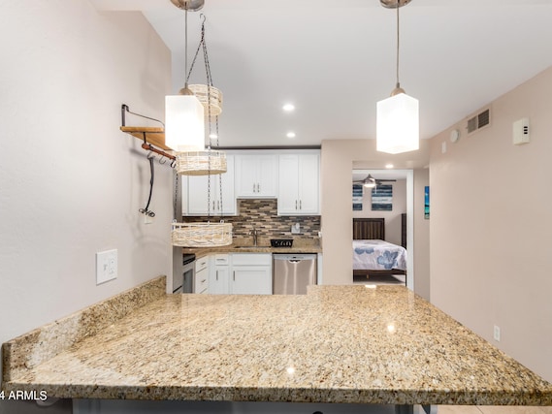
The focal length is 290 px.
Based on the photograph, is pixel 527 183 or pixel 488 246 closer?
pixel 527 183

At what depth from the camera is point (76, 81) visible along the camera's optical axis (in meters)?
1.04

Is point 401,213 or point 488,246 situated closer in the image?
point 488,246

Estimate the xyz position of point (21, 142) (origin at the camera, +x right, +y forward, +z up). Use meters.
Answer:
(-0.70, 0.84, 0.18)

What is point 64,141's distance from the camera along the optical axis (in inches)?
38.7

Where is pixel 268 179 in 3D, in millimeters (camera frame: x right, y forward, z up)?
(-109, 4424, 413)

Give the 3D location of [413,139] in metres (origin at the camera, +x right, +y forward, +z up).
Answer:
(0.50, 1.02, 0.24)

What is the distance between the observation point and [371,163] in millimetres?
4246

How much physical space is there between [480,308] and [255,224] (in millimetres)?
3145

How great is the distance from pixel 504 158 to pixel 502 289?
1110 mm

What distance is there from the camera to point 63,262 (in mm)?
972

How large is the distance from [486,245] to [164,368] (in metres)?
2.86

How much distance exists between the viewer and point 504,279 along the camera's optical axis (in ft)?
7.67

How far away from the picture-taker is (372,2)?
1139 mm

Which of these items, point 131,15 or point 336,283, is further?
point 336,283

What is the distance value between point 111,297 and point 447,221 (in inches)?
135

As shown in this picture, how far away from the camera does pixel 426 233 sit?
468 cm

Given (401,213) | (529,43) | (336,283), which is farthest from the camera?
(401,213)

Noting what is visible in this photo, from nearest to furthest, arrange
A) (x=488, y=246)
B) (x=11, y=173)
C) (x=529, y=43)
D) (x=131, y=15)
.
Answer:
(x=11, y=173), (x=131, y=15), (x=529, y=43), (x=488, y=246)

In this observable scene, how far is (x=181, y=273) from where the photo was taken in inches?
89.6

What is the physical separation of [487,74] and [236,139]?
2.88m

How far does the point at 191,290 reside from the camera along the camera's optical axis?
295 cm

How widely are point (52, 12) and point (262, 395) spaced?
129 cm
